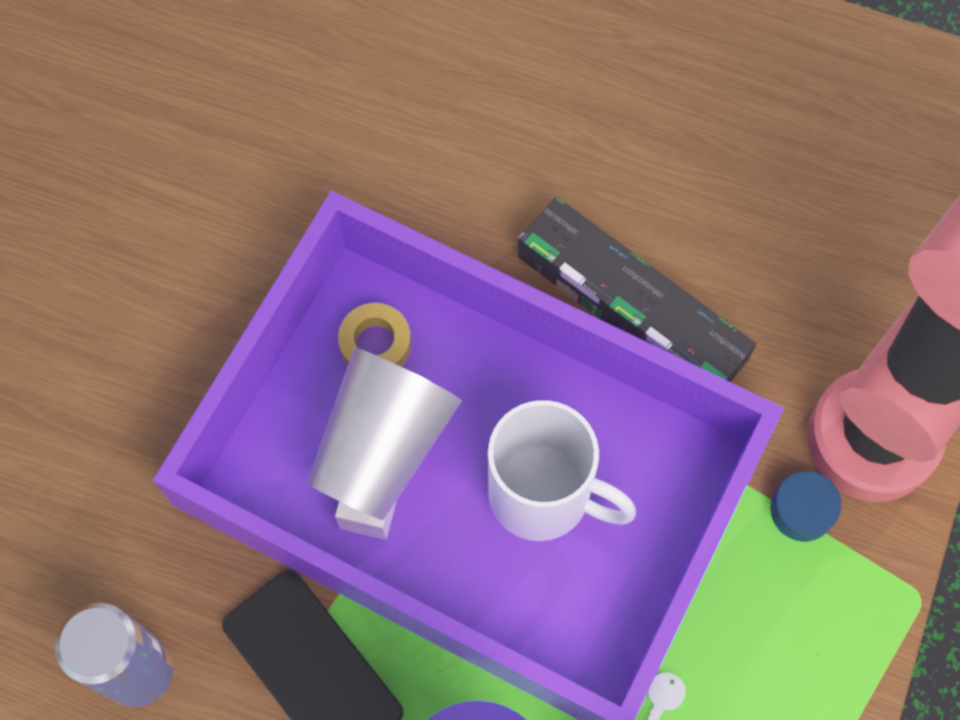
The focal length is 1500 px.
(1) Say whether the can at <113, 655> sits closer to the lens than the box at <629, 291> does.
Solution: Yes.
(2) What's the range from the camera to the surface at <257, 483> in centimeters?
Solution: 115.6
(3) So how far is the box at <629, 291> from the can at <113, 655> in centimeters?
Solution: 47.2
